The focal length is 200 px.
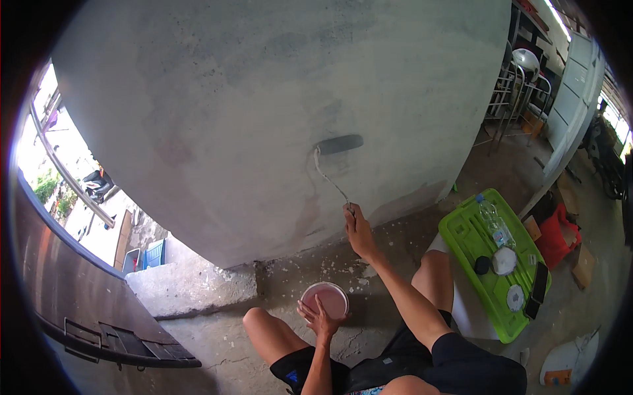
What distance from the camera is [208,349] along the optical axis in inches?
25.37

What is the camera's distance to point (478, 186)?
1.10m

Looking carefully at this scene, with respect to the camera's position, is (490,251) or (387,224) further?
(387,224)

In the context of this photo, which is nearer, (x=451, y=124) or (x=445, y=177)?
(x=451, y=124)

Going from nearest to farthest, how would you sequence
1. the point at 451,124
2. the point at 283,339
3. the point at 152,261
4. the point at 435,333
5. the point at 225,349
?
the point at 435,333 → the point at 283,339 → the point at 451,124 → the point at 225,349 → the point at 152,261

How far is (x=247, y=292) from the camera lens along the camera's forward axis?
77.4 centimetres

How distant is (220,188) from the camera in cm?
48.8

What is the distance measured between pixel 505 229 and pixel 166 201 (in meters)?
1.09

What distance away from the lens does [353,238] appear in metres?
0.49

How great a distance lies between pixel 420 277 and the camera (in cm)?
52.8

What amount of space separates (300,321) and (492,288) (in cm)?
74.3

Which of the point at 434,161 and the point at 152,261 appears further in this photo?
the point at 152,261

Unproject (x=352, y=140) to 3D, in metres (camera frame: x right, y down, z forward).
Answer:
(0.062, -0.147, 0.481)

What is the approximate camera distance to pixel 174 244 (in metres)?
1.14

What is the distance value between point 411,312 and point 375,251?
18.2 cm

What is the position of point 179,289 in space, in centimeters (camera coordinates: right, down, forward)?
(-77.4, 46.8, 78.2)

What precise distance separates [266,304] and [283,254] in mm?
249

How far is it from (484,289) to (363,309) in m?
0.50

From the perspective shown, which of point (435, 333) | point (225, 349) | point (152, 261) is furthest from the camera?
point (152, 261)

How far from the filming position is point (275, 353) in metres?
0.44

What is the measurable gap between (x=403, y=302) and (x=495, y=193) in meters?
0.63

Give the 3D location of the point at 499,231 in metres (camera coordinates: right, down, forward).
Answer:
(0.576, 0.105, 0.493)

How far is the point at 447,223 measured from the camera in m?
0.59
